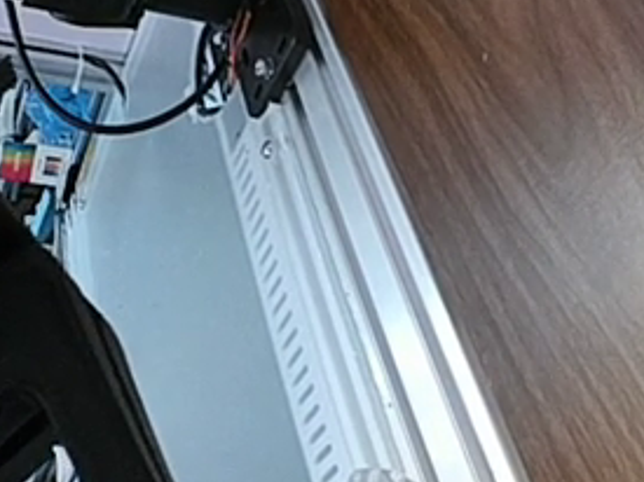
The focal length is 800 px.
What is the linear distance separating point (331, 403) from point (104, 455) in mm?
270

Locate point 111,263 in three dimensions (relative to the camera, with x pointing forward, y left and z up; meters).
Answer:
(0.749, 0.202, -0.023)

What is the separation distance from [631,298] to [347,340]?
158 millimetres

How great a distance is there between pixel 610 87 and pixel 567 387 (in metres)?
0.097

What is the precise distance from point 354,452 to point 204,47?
1.084 ft

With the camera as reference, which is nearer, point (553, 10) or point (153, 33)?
point (553, 10)

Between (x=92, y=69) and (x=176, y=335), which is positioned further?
(x=92, y=69)

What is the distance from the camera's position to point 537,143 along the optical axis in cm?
26.7

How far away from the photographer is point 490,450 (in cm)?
27.5

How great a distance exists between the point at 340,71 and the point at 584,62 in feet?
0.543

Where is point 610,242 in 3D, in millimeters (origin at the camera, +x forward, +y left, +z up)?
(236, -89, -1)

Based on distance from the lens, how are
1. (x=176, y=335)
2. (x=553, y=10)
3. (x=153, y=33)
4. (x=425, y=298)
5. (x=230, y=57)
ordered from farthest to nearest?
1. (x=153, y=33)
2. (x=176, y=335)
3. (x=230, y=57)
4. (x=425, y=298)
5. (x=553, y=10)

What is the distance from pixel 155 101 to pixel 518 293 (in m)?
0.456

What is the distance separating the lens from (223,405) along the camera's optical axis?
0.481 m

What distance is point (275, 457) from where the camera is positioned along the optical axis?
41.4 cm

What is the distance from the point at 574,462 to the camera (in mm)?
240

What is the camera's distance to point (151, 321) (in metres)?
0.623

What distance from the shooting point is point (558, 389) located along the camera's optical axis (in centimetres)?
25.0

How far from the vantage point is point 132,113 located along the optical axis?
0.718m

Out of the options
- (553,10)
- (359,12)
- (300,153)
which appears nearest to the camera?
(553,10)

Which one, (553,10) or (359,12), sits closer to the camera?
(553,10)

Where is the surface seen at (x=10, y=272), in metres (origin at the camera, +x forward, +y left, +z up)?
(0.104, 0.043, -0.005)

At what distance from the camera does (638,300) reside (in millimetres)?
224
